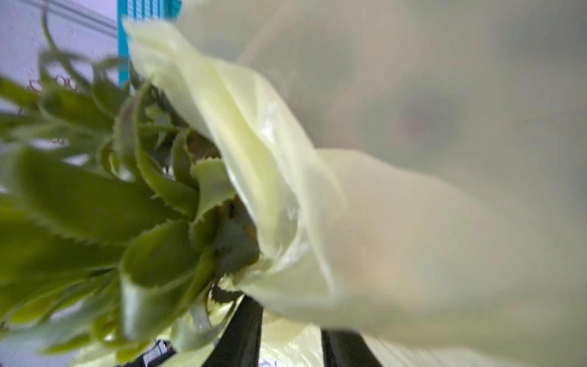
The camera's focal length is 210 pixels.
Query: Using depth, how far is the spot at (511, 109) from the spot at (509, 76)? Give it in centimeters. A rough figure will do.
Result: 2 cm
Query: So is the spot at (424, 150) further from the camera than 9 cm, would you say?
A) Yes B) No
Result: A
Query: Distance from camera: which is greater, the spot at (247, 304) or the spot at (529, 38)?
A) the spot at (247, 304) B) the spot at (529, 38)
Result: B
